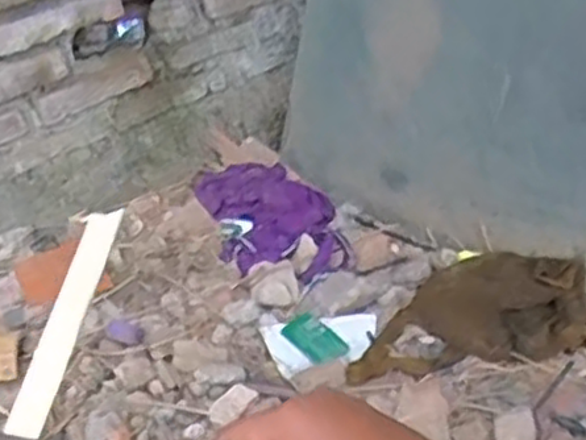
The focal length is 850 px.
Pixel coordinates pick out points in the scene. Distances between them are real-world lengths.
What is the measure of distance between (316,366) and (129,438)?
0.258 metres

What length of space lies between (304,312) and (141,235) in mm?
355

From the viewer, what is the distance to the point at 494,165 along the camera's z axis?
4.143 ft

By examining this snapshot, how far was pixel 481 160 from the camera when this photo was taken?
1.276 m

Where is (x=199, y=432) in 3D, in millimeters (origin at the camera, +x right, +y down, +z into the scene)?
(-117, 267, 1068)

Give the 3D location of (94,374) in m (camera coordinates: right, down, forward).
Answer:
(-0.272, 0.212, 1.162)

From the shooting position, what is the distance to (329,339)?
3.929ft

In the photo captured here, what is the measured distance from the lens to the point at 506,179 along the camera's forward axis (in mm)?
1255

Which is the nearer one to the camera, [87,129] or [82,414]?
[82,414]

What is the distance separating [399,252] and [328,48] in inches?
14.16

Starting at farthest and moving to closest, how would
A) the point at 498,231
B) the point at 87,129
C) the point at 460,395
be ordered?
1. the point at 87,129
2. the point at 498,231
3. the point at 460,395

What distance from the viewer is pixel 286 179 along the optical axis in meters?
1.526

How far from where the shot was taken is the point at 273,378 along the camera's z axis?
1.164 m

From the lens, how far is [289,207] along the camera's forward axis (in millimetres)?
1444

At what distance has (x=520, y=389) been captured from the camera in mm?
1073

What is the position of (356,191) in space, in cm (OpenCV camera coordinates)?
(10.8, -4.8, 146.4)

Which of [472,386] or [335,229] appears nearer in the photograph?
[472,386]

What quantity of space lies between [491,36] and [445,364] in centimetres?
47.7

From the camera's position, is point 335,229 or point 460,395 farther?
point 335,229

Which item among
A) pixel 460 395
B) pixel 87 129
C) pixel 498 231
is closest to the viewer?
pixel 460 395

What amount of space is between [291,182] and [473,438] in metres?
0.623

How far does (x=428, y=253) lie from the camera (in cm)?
135.1

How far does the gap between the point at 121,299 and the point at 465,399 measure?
21.14 inches
